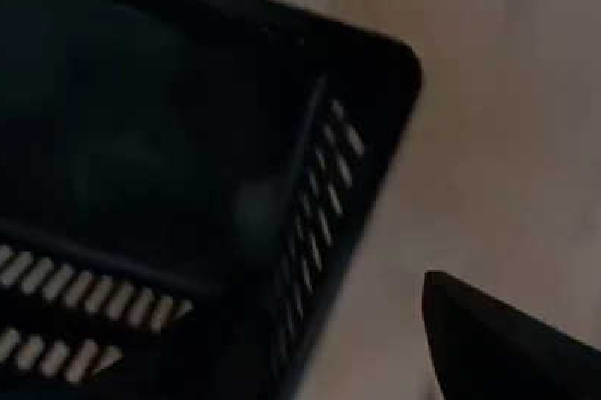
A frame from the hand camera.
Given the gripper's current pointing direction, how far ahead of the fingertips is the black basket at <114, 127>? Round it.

~5 centimetres

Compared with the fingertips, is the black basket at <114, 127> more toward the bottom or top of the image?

Top

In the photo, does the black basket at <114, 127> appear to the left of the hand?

Yes

